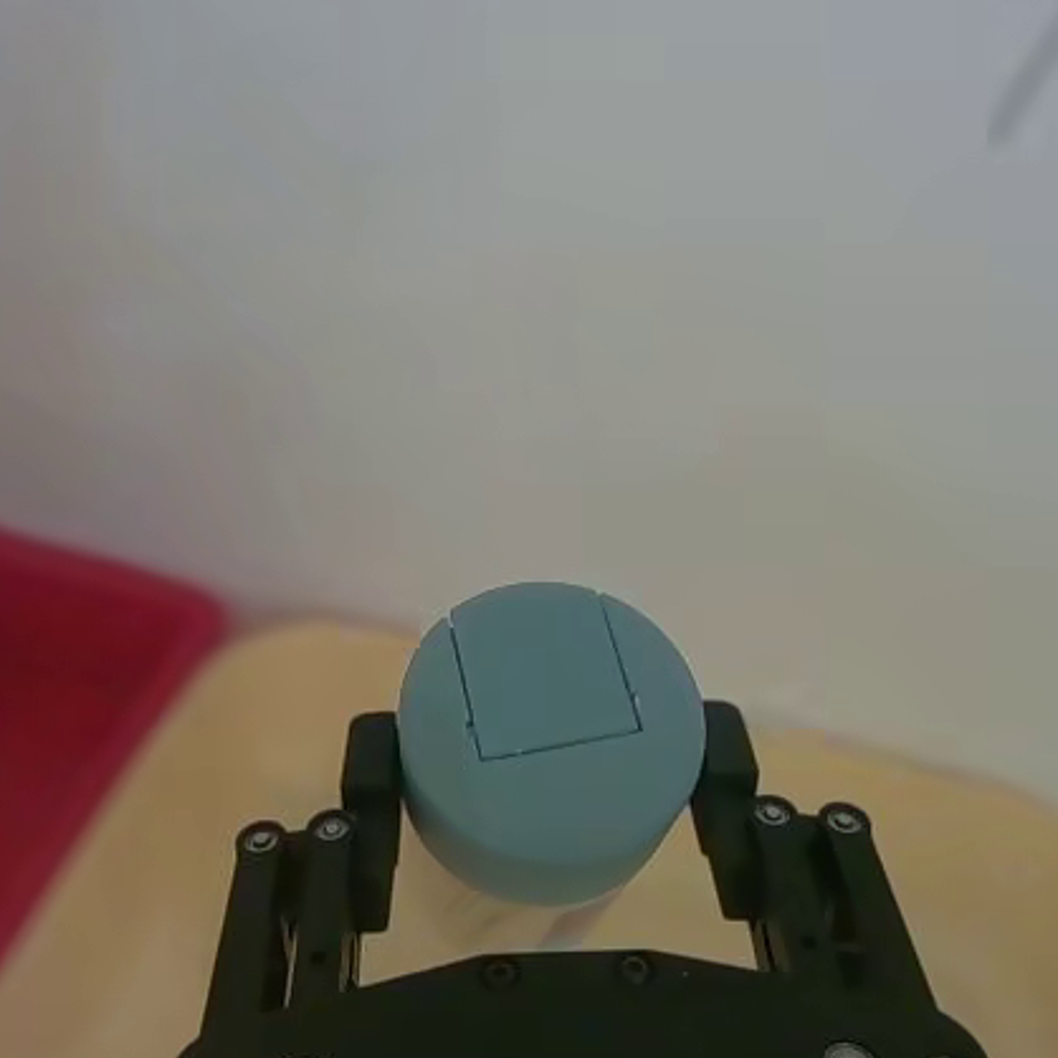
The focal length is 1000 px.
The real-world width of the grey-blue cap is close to 4.9 centimeters.
